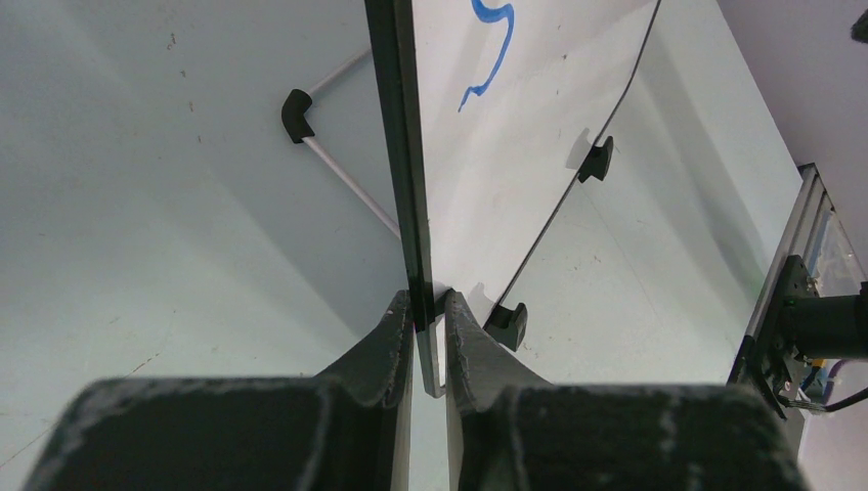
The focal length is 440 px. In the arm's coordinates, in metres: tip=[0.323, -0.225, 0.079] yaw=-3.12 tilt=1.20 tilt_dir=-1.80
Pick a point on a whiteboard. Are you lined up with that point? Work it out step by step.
Whiteboard: pixel (525, 61)
Going straight down, the gripper lands at: (350, 319)
Offset right in the image ≈ 0.002 m
Offset up in the image ≈ 0.065 m
Image right, in the arm's axes = (cos(yaw), sin(yaw)) = (cos(-3.12), sin(-3.12)) = (-1.000, -0.022)
Image up, in the arm's axes = (-sin(yaw), cos(yaw)) = (0.022, -1.000)
Move = offset right × image right + offset up × image up = 0.002 × (-1.000, -0.022) + 0.065 × (0.022, -1.000) = (-0.001, -0.065) m
Goal = tip + move = (0.323, -0.225) + (-0.001, -0.065) = (0.322, -0.290) m
Length of the move = √((-0.001)² + (-0.065)²) = 0.065 m
Lined up (within 0.02 m)? 0.065 ≥ 0.02, so no
